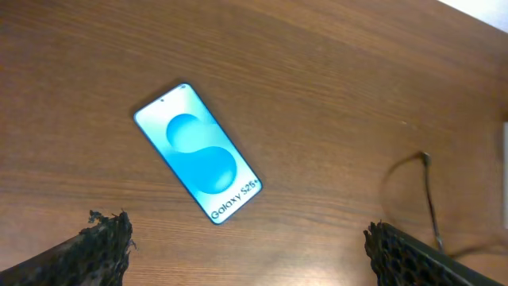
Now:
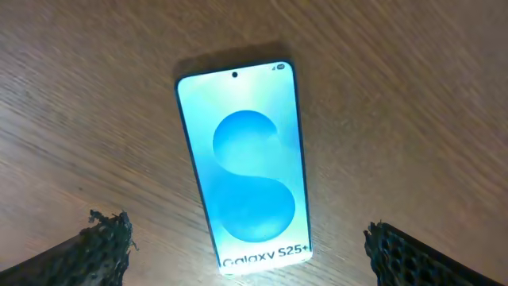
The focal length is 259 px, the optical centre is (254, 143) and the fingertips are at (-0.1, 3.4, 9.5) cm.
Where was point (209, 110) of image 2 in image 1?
[158, 123]
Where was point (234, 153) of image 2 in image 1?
[183, 141]
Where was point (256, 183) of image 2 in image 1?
[203, 153]
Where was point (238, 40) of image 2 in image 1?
[156, 85]
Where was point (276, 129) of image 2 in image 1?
[198, 118]
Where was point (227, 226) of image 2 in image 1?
[201, 188]
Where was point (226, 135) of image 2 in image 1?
[173, 133]
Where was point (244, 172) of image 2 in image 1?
[194, 149]
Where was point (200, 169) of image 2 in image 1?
[167, 158]
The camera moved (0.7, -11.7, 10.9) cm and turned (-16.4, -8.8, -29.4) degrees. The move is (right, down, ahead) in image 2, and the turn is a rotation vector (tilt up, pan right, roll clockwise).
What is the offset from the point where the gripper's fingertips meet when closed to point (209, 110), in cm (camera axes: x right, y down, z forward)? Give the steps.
Same point in image 1: (158, 123)
Lens distortion: small
Without the rotation = (158, 123) rotated by (16.4, 8.8, 29.4) degrees = (236, 12)
Disparity in y = 12 - 110 = -98 px
Pixels from centre = 12 - 143 = -131 px
Depth = (focal length × move down - pixels from centre × move ahead) / disparity = (259 × (-11.7) - (-131) × 10.9) / (-98) = (-3030.3 - (-1427.9)) / (-98) = -1602.4 / (-98) = 16.4 cm
Right of the camera = (x - centre x) × depth / focal length = (209 - 254) × 16.4 / 259 = -2.8 cm
Down from the camera = (y - centre y) × depth / focal length = (110 - 143) × 16.4 / 259 = -2.1 cm
From the fingertips = (right, down, depth) - fingertips = (-2.8, -2.1, 16.4) - (-0.1, 3.4, 9.5) = (-2.7, -5.5, 6.9) cm
Is that point where the fingertips would close? no
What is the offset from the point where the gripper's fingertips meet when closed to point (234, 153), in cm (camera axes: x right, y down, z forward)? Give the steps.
Same point in image 1: (183, 141)
Lens distortion: small
Without the rotation = (183, 141) rotated by (16.4, 8.8, 29.4) degrees = (249, 42)
Disparity in y = 42 - 153 = -111 px
Pixels from centre = 42 - 143 = -101 px
Depth = (focal length × move down - pixels from centre × move ahead) / disparity = (259 × (-11.7) - (-101) × 10.9) / (-111) = (-3030.3 - (-1100.9)) / (-111) = -1929.4 / (-111) = 17.4 cm
Right of the camera = (x - centre x) × depth / focal length = (234 - 254) × 17.4 / 259 = -1.3 cm
Down from the camera = (y - centre y) × depth / focal length = (153 - 143) × 17.4 / 259 = 0.7 cm
From the fingertips = (right, down, depth) - fingertips = (-1.3, 0.7, 17.4) - (-0.1, 3.4, 9.5) = (-1.2, -2.7, 7.9) cm
Is that point where the fingertips would close? no
